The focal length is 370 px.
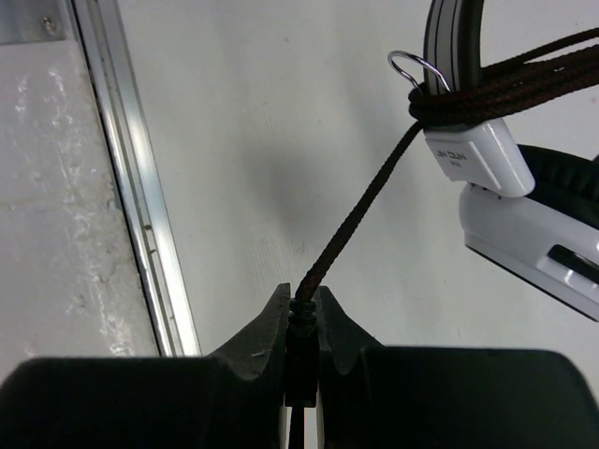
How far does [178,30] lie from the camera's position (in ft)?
1.09

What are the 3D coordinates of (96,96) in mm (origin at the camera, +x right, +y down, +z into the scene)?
(-179, -112, 314)

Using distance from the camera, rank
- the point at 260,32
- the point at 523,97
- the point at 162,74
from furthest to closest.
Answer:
the point at 260,32
the point at 162,74
the point at 523,97

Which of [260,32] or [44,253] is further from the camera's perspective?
[260,32]

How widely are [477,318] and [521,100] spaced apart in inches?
12.65

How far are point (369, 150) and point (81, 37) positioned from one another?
0.920 ft

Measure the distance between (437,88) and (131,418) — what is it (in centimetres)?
18.8

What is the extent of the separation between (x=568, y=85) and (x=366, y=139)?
0.23 metres

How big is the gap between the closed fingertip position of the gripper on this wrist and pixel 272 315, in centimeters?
4.7

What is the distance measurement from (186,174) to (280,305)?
10.09 inches

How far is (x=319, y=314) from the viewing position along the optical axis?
0.10 metres

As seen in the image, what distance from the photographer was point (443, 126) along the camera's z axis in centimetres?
18.6

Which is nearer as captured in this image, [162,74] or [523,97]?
[523,97]

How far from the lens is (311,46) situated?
367 mm

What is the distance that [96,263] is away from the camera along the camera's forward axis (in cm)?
31.3

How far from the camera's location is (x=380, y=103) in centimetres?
38.8

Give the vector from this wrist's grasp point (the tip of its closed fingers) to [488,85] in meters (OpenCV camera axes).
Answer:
(0.087, -0.089, 0.020)

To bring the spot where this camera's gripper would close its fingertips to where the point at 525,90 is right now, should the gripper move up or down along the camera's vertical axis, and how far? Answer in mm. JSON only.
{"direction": "up", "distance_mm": 85}

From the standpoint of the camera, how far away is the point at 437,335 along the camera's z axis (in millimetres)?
408

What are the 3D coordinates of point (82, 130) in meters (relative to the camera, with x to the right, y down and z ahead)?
(-0.188, -0.082, 0.310)

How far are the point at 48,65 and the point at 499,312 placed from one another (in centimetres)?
51.8

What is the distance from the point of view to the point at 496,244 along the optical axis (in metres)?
0.21

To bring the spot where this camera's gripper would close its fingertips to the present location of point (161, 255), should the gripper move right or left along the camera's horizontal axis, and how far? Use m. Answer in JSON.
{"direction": "left", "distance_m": 0.126}

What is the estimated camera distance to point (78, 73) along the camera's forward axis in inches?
12.11

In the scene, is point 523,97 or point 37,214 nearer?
point 523,97

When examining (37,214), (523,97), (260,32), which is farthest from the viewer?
(260,32)

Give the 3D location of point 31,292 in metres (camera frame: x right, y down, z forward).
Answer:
(-0.225, 0.054, 0.301)
